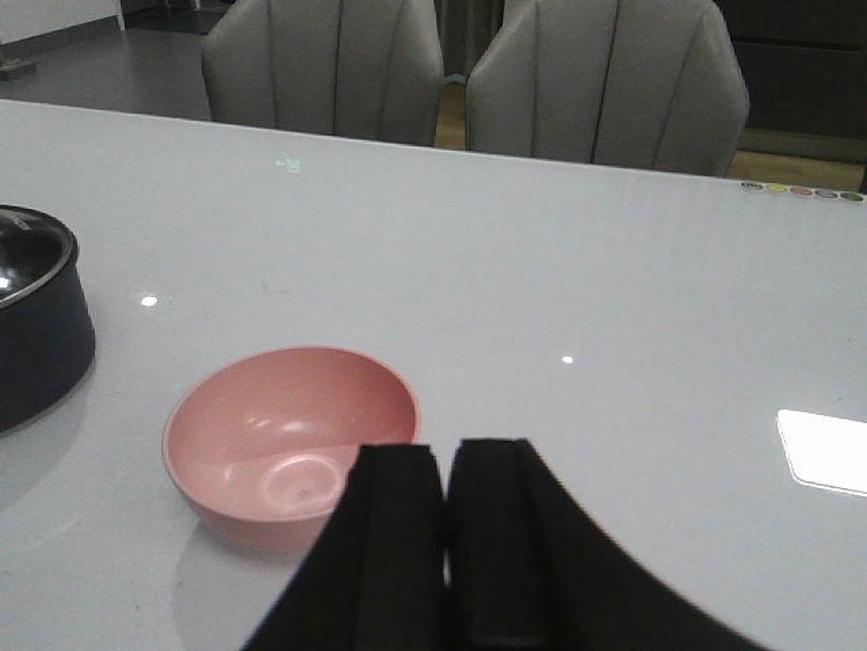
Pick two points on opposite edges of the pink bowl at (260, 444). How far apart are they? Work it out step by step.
True span ≈ 13.1 cm
Edges: (200, 516), (363, 355)
Span in the image = √((363 − 200)² + (516 − 355)²) = 229 px
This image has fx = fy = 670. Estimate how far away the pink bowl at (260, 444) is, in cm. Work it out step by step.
Depth = focal length × true span / span in the image = 670 × 13.1 / 229 = 38.3 cm
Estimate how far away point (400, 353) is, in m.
0.51
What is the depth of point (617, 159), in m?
1.23
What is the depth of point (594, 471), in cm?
41.2
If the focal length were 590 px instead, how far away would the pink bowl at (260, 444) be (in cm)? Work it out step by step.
Depth = focal length × true span / span in the image = 590 × 13.1 / 229 = 33.8 cm
